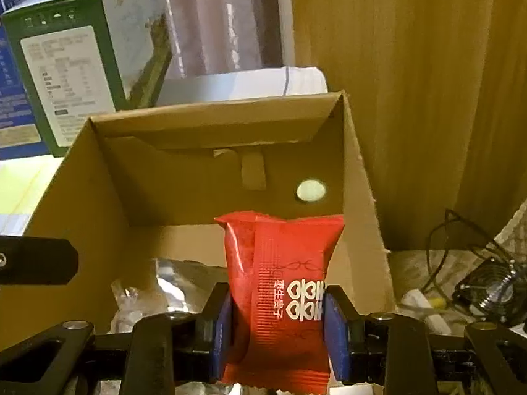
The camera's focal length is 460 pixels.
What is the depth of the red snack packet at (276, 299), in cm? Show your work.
Actual span ~ 5.6 cm
Endpoints: (272, 388), (280, 218)
Span in the image = sqrt((280 - 272)**2 + (388 - 218)**2) = 170 px
Depth = focal length * actual span / span in the image = 460 * 5.6 / 170 = 15.2 cm
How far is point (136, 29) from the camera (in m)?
0.54
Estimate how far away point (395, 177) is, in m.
0.82
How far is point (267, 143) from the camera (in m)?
0.37
